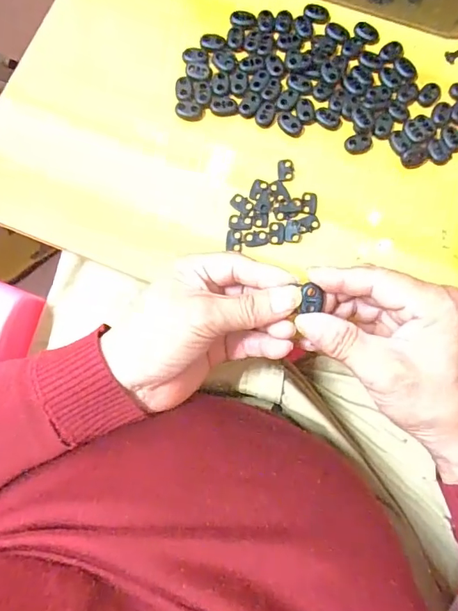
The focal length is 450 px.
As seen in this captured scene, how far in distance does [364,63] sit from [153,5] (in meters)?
0.185

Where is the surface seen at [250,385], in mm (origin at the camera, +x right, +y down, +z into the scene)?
(17, 64, 360)

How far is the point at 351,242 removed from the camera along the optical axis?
1.146 ft

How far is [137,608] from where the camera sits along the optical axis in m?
0.201

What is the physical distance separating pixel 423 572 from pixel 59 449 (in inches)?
11.10

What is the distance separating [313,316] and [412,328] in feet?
0.186

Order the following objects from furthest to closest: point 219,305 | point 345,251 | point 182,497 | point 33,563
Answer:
point 345,251 → point 219,305 → point 182,497 → point 33,563

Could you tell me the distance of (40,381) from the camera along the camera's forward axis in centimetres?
26.9

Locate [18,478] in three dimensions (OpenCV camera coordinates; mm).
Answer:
(-125, 103, 269)

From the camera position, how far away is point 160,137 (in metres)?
0.372

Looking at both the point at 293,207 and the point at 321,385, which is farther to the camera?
the point at 321,385

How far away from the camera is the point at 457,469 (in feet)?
0.855

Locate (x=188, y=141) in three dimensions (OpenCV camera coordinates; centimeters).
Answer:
(-3.3, -13.4, 37.2)

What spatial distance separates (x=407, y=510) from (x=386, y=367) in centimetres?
17.0

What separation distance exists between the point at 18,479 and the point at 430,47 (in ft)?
1.474

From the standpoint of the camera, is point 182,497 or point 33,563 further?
point 182,497

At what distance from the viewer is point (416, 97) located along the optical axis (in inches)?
14.70

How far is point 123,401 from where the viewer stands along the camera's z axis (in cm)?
27.2

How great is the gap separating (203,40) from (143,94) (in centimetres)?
7.0

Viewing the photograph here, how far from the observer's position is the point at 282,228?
1.151 ft

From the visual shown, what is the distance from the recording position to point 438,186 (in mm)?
362

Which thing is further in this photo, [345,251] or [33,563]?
[345,251]

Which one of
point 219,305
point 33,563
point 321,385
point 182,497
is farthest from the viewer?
point 321,385
